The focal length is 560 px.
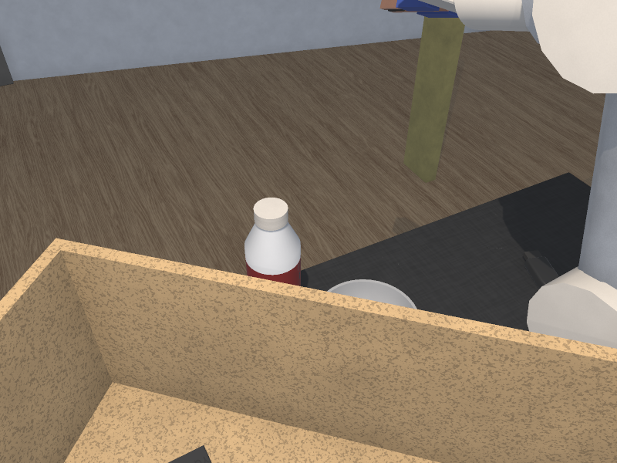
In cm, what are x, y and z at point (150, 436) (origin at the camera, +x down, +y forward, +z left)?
(17.4, 47.8, 13.4)

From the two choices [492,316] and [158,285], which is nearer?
[158,285]

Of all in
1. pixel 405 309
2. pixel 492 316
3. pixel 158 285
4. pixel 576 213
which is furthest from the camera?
pixel 576 213

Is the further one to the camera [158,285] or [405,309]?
[158,285]

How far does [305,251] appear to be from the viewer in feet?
6.20

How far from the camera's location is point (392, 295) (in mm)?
570

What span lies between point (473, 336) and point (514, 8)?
0.727 ft

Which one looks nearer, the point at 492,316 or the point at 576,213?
the point at 492,316

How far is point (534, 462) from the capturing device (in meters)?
0.43

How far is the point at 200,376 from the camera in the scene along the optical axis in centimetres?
47.0

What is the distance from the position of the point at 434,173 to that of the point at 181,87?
4.384 ft

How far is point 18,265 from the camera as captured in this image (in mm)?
1833

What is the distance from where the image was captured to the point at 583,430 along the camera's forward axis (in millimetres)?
387

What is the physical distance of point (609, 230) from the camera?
374 millimetres

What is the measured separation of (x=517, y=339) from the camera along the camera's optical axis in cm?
35.0

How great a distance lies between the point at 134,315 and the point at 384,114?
2266 millimetres

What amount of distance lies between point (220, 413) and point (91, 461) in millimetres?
109

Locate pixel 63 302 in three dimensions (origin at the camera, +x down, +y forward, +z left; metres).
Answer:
(0.053, 0.422, 0.183)

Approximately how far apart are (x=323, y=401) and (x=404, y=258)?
0.802 ft

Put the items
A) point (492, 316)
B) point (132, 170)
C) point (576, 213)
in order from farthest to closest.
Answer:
1. point (132, 170)
2. point (576, 213)
3. point (492, 316)

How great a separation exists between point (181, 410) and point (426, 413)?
0.21m

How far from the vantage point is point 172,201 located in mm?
2087

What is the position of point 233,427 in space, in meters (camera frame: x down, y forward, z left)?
(0.169, 0.484, 0.065)
